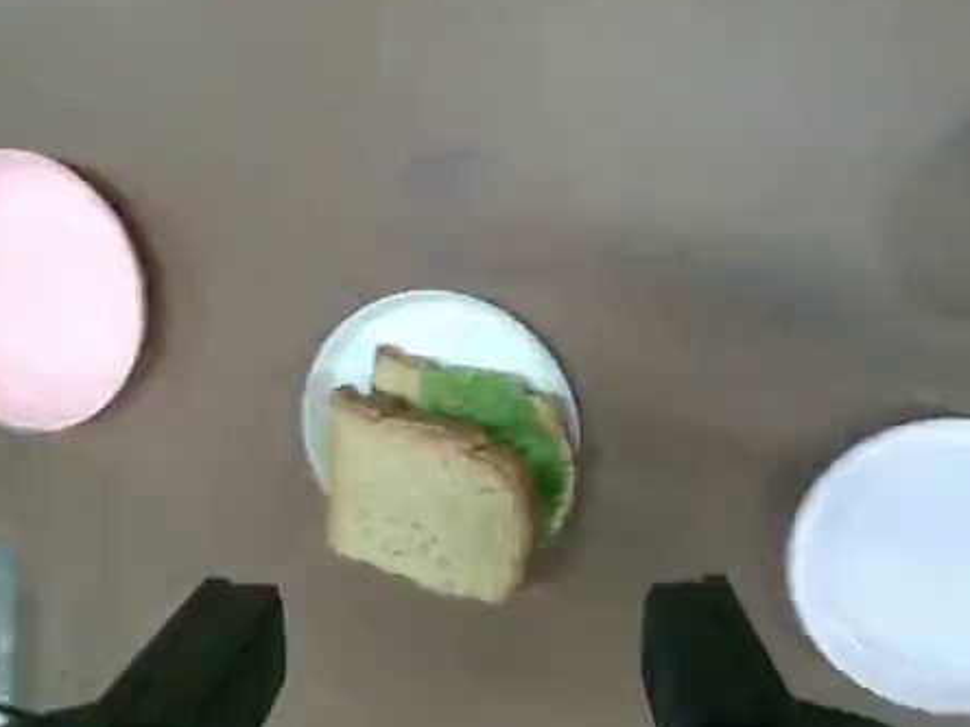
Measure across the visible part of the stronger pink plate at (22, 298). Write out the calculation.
Actual span ~ 19.8 cm
Edge pixels: (21, 151), (21, 428)
Apparent span = 428 - 151 = 277 px
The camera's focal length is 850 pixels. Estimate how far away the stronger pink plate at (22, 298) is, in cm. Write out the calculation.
Distance from the camera = focal length * actual span / apparent span = 850 * 19.8 / 277 = 60.8 cm
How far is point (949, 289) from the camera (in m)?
0.479
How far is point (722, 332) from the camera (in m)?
0.513
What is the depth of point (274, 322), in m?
0.579
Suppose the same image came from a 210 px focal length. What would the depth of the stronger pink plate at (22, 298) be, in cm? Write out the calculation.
Distance from the camera = focal length * actual span / apparent span = 210 * 19.8 / 277 = 15.0 cm
